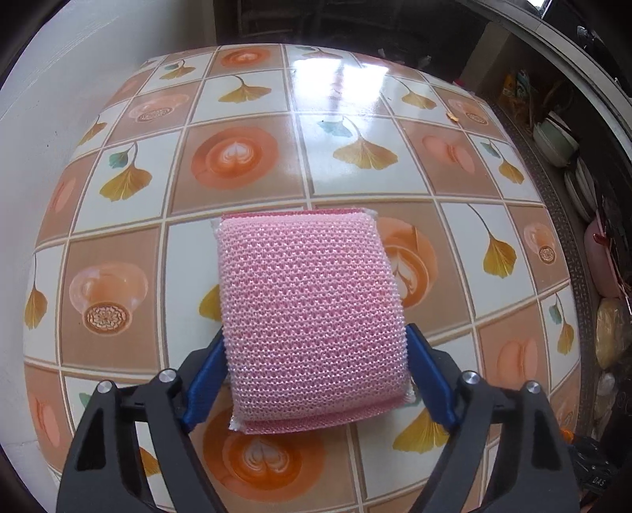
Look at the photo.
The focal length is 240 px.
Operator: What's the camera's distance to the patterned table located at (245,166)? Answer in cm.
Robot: 16 centimetres.
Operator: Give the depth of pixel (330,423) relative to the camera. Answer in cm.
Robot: 9 centimetres.
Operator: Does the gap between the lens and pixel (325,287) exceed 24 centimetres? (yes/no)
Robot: No.
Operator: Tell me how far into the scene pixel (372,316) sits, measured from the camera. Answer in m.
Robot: 0.10 metres.
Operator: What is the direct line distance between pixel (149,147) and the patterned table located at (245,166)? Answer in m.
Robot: 0.10 metres.
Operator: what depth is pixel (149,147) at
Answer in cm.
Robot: 16 centimetres.
